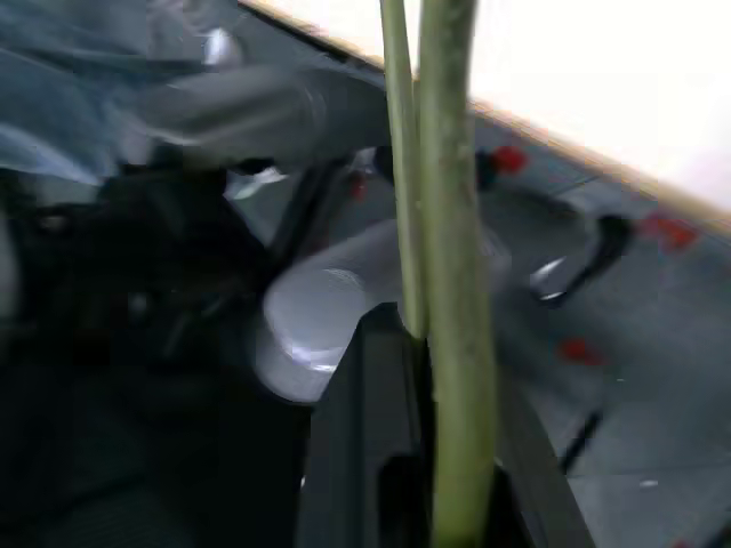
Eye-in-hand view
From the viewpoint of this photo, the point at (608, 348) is 81.0 centimetres away.
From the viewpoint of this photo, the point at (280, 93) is 38.6 centimetres away.
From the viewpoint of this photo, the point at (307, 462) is 6.0 centimetres away.
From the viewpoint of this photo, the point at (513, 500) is 5.7 centimetres away.
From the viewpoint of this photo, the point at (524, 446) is 6.2 centimetres away.
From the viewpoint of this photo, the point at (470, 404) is 5.8 centimetres away.
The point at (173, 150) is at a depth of 33.2 centimetres.
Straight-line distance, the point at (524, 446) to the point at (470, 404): 1.2 centimetres.
